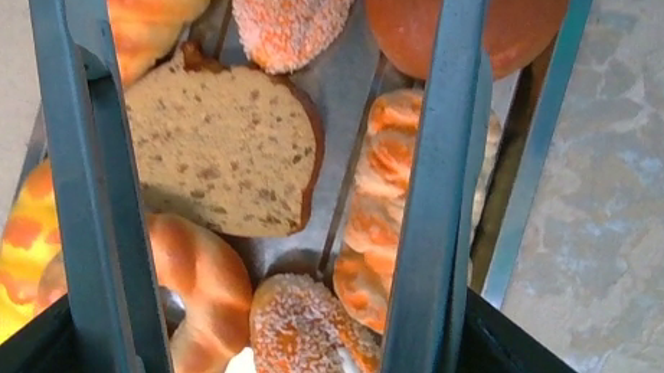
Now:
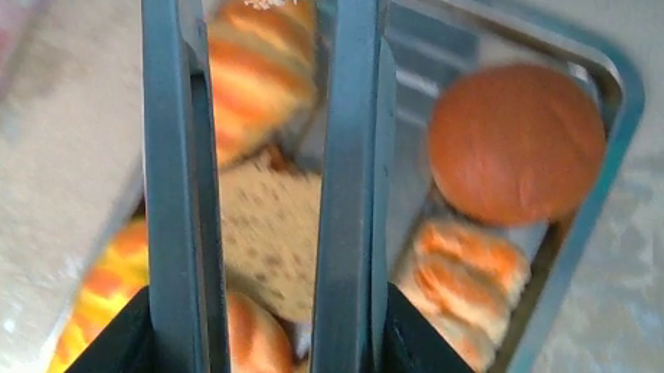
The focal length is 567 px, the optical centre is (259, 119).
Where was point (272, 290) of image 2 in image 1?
[212, 206]
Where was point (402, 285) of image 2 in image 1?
[357, 174]
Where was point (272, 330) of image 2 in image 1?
[220, 250]
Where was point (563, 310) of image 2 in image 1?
[550, 172]
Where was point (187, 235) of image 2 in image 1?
moved
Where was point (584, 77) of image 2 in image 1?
out of view
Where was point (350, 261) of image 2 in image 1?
moved
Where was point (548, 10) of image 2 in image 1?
out of view
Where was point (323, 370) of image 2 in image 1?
on the gripper
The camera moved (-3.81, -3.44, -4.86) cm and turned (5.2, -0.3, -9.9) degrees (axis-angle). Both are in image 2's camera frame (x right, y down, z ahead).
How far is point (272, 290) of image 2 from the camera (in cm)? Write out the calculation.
Same point in image 1: (212, 206)
Lens distortion: small
With the camera's turn undone = (212, 206) rotated by (-5.2, 0.3, 9.9) degrees = (195, 250)
Shift in x = 195 - 272 = -77 px
Pixels from centre = 195 - 259 = -64 px
Depth = (focal length * move right - pixels from centre * move ahead) / shift = (567 * (-3.81) - (-64) * (-4.86)) / (-77) = (-2160.27 - 311.04) / (-77) = -2471.31 / (-77) = 32.1 cm
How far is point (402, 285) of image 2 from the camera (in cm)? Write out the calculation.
Same point in image 1: (357, 174)
Lens distortion: small
With the camera's turn undone = (357, 174) rotated by (-5.2, 0.3, 9.9) degrees = (346, 243)
Shift in x = 346 - 402 = -56 px
Pixels from centre = 346 - 259 = 87 px
Depth = (focal length * move right - pixels from centre * move ahead) / shift = (567 * (-3.81) - 87 * (-4.86)) / (-56) = (-2160.27 - (-422.82)) / (-56) = -1737.45 / (-56) = 31.0 cm
